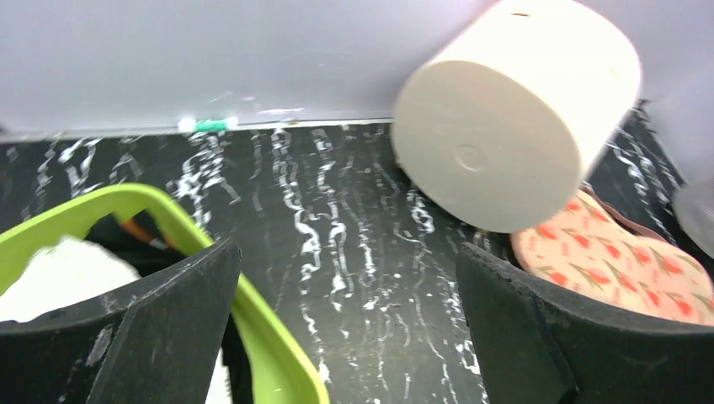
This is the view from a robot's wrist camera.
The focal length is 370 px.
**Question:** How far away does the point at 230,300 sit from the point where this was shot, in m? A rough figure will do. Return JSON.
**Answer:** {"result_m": 0.14}

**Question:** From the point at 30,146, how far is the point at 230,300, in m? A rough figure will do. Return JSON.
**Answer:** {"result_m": 0.52}

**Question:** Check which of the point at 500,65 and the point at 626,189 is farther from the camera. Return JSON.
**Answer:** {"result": "point at 626,189"}

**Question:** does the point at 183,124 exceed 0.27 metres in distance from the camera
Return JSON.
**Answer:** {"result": true}

